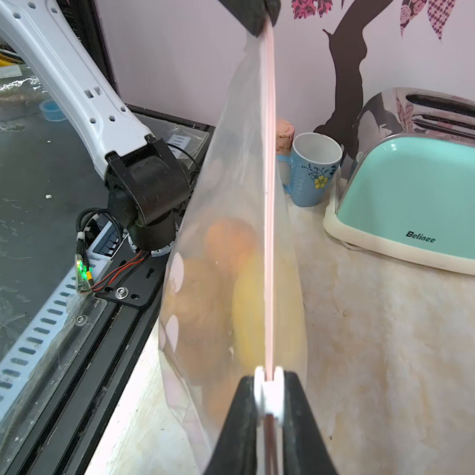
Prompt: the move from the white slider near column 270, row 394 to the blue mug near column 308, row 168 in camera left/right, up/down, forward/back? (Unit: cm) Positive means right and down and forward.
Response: (+5.9, -14.1, +35.0)

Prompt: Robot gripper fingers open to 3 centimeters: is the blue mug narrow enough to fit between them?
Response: no

